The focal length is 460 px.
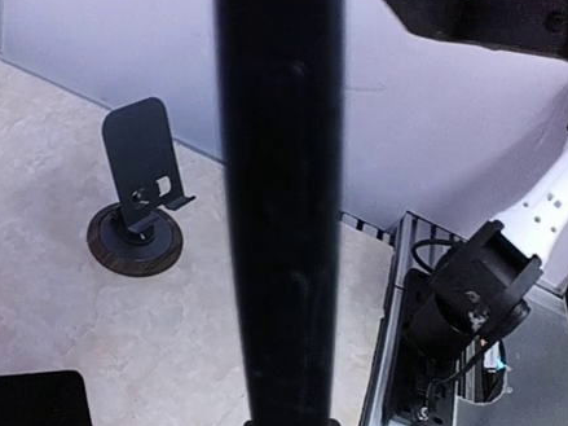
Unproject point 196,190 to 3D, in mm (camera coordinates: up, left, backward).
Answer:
(25, 98, -505)

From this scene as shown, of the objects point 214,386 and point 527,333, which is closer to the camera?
point 214,386

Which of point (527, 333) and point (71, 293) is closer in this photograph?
point (71, 293)

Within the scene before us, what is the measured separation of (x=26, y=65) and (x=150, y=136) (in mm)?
475

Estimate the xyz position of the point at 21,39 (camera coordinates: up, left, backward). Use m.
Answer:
(0.286, 0.435, -0.634)

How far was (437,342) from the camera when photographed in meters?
0.399

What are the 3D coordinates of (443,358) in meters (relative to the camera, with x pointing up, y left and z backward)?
(-0.139, -0.152, -0.406)

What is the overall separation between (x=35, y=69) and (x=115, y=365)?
564 millimetres

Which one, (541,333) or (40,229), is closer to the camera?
(40,229)

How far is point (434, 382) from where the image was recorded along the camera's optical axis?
15.52 inches

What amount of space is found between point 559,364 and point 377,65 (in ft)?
1.438

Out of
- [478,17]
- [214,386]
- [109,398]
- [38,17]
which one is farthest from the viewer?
[38,17]

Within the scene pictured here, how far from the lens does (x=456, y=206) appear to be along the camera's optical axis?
594 mm

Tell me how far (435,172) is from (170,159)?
1.154 ft

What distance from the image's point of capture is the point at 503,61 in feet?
1.532

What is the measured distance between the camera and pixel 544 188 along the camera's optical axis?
0.350 meters

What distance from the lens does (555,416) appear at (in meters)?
0.419

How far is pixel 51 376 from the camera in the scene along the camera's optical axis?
29.0 centimetres

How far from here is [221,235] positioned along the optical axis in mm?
471

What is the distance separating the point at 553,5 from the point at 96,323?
0.368 meters

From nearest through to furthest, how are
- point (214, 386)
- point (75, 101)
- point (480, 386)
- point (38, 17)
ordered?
point (214, 386) → point (480, 386) → point (75, 101) → point (38, 17)

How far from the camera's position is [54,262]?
0.373m

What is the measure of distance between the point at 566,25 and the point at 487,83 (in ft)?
1.307
